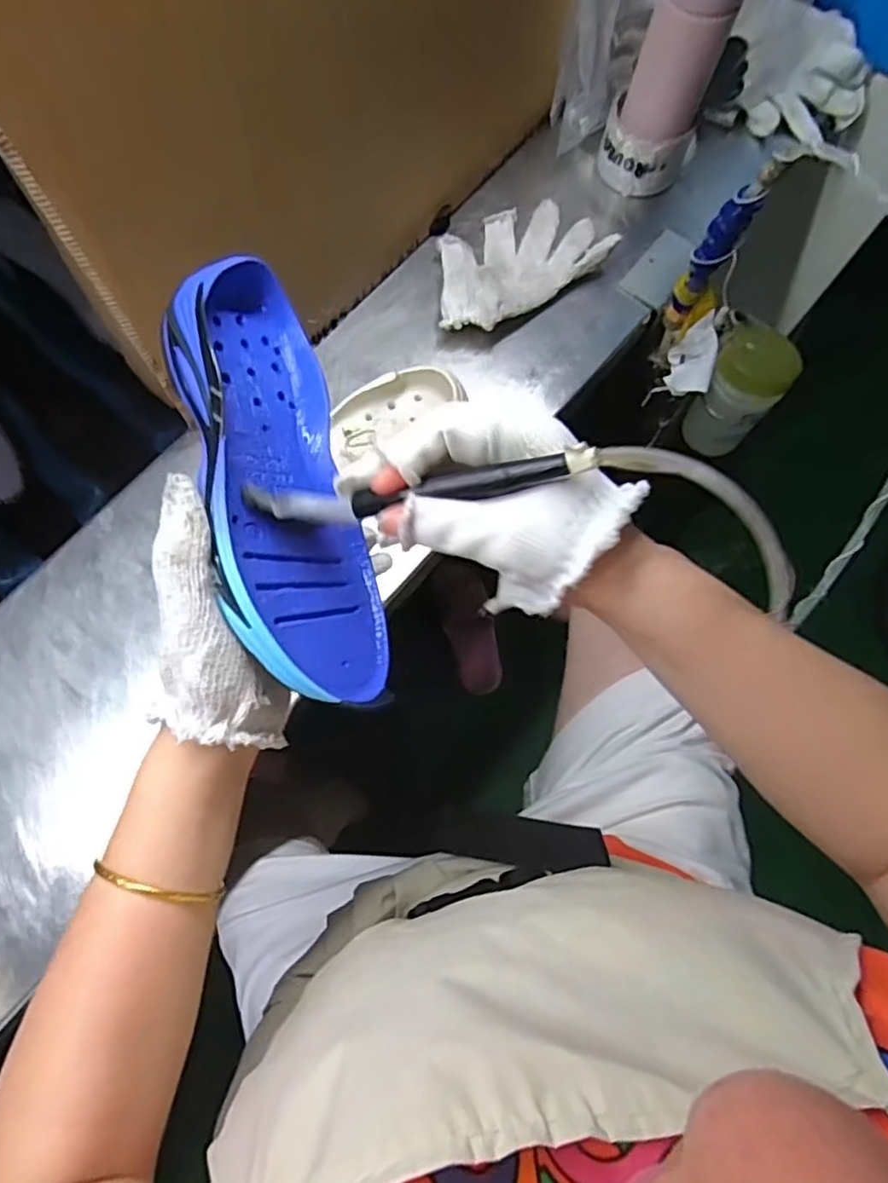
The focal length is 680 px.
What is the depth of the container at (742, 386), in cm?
72.4
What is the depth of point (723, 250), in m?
0.54
